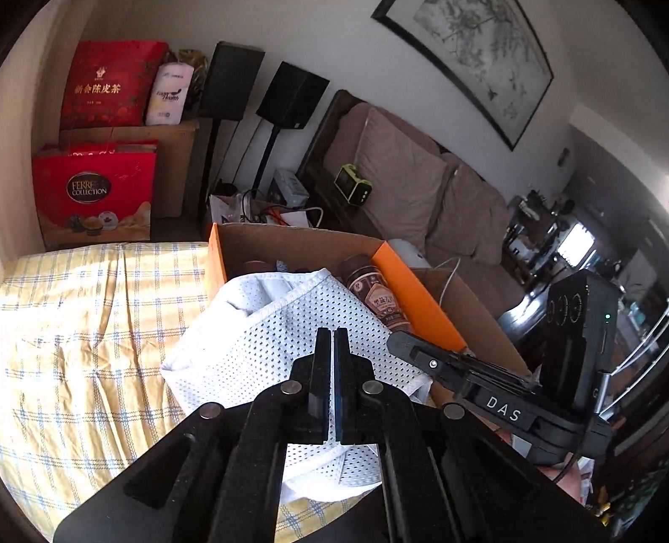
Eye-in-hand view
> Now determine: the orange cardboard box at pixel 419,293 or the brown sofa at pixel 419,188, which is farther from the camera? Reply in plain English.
Of the pair the orange cardboard box at pixel 419,293 and the brown sofa at pixel 419,188, the one farther out is the brown sofa.
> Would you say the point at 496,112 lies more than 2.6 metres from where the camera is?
no
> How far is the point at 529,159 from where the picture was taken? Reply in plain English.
The point at 529,159 sits 1.830 metres from the camera.
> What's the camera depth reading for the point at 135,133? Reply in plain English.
The point at 135,133 has a depth from the camera of 0.392 metres.
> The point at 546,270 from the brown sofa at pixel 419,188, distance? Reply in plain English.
The brown sofa at pixel 419,188 lies at a distance from the point at 546,270 of about 3.328 metres.
